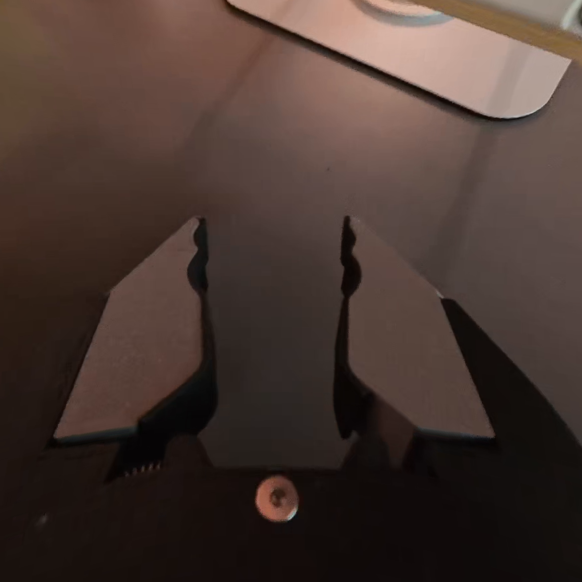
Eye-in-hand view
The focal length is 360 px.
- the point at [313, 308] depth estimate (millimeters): 166
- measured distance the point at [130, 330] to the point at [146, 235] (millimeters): 109
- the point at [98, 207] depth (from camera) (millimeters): 181
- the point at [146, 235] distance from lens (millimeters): 177
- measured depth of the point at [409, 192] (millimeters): 183
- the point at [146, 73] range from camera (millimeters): 209
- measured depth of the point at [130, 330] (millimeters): 81
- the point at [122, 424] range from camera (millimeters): 65
